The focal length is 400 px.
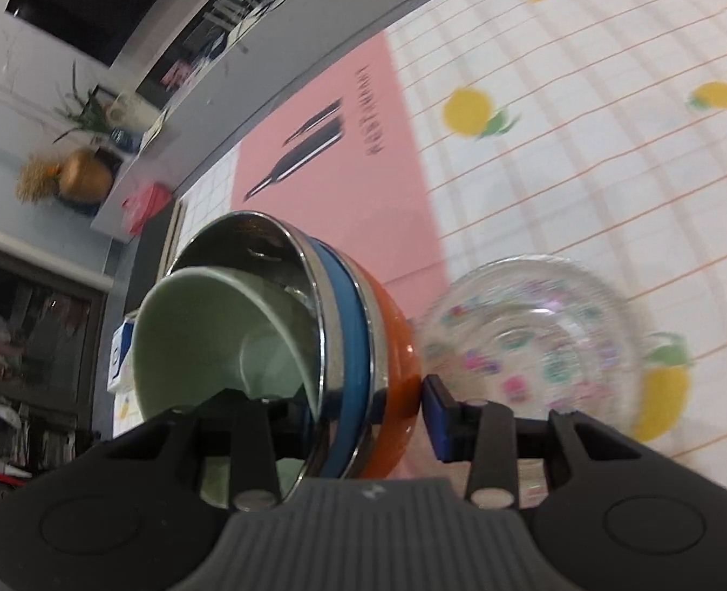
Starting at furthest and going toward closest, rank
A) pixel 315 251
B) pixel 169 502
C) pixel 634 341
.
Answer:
pixel 634 341 → pixel 315 251 → pixel 169 502

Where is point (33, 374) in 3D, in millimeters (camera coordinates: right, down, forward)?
(-2332, 569, 2105)

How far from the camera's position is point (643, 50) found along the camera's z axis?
0.226 meters

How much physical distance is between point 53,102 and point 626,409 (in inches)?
98.20

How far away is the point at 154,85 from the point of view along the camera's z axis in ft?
5.470

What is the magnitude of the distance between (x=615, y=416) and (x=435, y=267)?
0.170 m

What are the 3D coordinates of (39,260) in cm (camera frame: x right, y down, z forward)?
(-208.8, -21.2, 197.6)

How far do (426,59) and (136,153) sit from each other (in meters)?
1.934

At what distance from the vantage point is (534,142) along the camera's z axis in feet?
0.906

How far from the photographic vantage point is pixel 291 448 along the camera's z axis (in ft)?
0.325

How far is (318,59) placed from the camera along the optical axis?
1.425 m

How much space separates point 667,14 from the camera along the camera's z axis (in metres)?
0.212

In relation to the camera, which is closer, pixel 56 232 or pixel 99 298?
pixel 56 232

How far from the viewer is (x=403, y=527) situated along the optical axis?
5.0 centimetres

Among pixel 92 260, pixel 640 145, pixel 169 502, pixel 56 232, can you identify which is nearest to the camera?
pixel 169 502

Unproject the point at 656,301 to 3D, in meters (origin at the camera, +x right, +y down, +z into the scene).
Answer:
(0.171, 0.005, 0.192)

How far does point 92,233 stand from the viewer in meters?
2.302

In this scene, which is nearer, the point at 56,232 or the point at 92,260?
the point at 56,232

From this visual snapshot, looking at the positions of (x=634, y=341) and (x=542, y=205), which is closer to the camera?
(x=634, y=341)

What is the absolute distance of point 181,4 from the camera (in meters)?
1.281

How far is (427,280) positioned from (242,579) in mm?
275

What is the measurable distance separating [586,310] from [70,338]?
10.241 ft

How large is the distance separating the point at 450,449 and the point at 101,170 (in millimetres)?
2544
